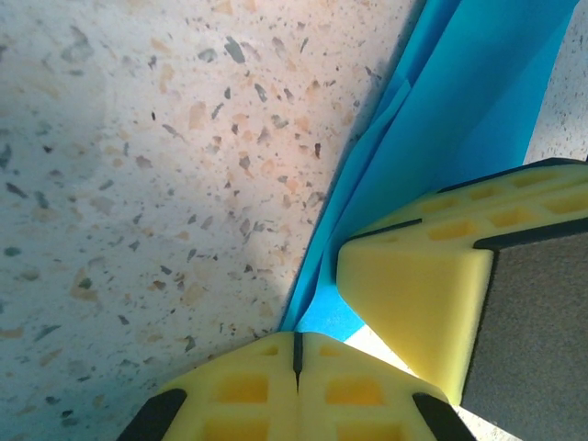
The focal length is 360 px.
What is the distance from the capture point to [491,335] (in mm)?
67

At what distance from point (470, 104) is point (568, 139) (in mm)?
114

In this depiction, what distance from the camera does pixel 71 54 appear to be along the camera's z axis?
5.4 cm

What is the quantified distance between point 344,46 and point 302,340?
0.07m

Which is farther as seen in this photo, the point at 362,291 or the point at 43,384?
the point at 362,291

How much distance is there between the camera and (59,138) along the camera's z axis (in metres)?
0.06

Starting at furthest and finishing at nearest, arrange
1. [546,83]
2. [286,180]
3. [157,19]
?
[546,83]
[286,180]
[157,19]

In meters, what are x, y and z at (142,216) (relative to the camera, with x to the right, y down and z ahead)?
(-0.028, -0.001, 0.066)

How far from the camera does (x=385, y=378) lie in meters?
0.07

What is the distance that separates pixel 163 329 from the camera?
0.07 m

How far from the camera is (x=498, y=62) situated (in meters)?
0.12

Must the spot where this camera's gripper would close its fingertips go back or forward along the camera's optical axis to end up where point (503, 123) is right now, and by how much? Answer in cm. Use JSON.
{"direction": "forward", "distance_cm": 4.2}

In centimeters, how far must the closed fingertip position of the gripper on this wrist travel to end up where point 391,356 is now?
5.0

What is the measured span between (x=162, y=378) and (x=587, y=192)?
97 millimetres

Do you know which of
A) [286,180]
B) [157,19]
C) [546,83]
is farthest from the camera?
[546,83]

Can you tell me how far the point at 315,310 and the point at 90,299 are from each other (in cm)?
5.5

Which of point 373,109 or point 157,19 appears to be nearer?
point 157,19

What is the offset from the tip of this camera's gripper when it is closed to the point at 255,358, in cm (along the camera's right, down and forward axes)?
(-0.9, -0.5, -1.8)

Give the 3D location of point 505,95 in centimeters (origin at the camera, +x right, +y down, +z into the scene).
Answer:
(7.8, -4.6, 13.0)

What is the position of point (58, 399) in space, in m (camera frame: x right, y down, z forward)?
(-0.042, 0.032, 0.063)

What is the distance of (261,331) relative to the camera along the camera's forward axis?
88 millimetres

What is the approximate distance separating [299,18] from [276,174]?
34 millimetres

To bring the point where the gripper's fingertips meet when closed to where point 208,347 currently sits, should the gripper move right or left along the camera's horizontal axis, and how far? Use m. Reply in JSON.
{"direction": "left", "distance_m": 0.021}

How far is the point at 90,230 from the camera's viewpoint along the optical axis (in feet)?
0.20

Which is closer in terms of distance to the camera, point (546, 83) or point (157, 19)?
point (157, 19)

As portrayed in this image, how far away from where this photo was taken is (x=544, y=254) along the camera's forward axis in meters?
0.06

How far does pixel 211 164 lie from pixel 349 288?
47mm
